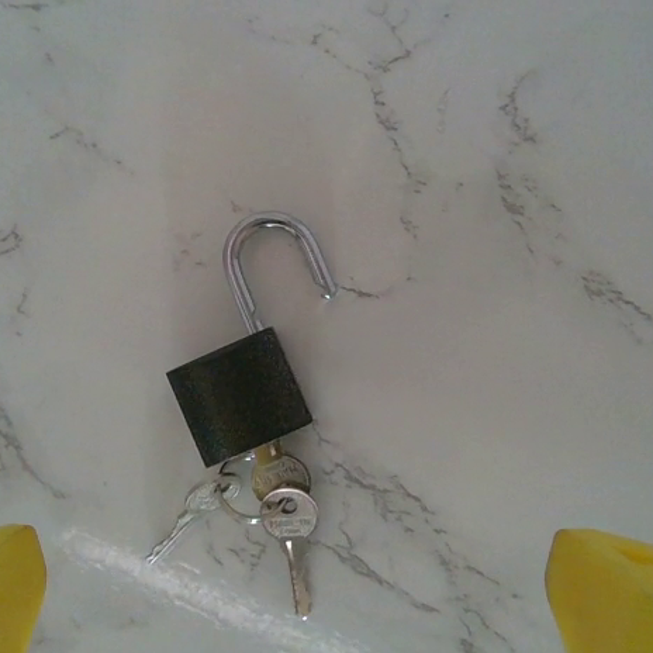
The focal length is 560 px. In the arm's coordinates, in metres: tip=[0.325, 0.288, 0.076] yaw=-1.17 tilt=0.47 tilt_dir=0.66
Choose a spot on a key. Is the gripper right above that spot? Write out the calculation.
Key: at (289, 528)
Spot straight below the gripper: (324, 477)
Offset right in the image: about -0.009 m
Offset up in the image: about -0.013 m
Image right, in the arm's axes = (cos(yaw), sin(yaw)) = (cos(-1.17), sin(-1.17)) = (0.390, -0.921)
Image up, in the arm's axes = (-sin(yaw), cos(yaw)) = (0.921, 0.390)
Move = offset right * image right + offset up * image up = -0.009 * (0.390, -0.921) + (-0.013) * (0.921, 0.390) = (-0.015, 0.003) m
Target = tip + move = (0.325, 0.288) + (-0.015, 0.003) = (0.310, 0.291) m
Length of the move = sqrt((-0.015)^2 + 0.003^2) = 0.015 m
Lined up (within 0.02 m)? 0.015 < 0.02, so yes
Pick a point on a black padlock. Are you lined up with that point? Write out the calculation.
Black padlock: at (241, 394)
Spot straight below the gripper: (324, 477)
Offset right in the image: about -0.020 m
Offset up in the image: about 0.024 m
Image right, in the arm's axes = (cos(yaw), sin(yaw)) = (cos(-1.17), sin(-1.17)) = (0.390, -0.921)
Image up, in the arm's axes = (-sin(yaw), cos(yaw)) = (0.921, 0.390)
Move = offset right * image right + offset up * image up = -0.020 * (0.390, -0.921) + 0.024 * (0.921, 0.390) = (0.014, 0.028) m
Target = tip + move = (0.325, 0.288) + (0.014, 0.028) = (0.339, 0.316) m
Length of the move = sqrt(0.014^2 + 0.028^2) = 0.031 m
Lined up (within 0.02 m)? 0.031 >= 0.02, so no
